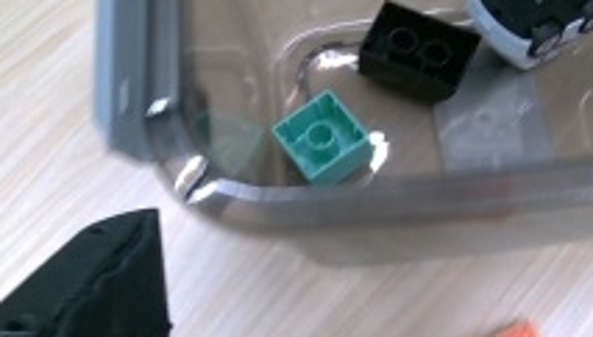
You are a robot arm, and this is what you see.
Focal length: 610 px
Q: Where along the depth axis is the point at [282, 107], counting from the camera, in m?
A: about 0.299 m
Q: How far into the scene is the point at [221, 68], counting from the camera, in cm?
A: about 21.3 cm
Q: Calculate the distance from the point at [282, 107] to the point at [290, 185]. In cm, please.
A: about 4.1 cm
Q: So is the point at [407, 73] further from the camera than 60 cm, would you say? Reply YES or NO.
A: NO
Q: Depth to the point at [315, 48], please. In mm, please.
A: about 309 mm
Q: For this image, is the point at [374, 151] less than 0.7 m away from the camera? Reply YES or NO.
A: YES
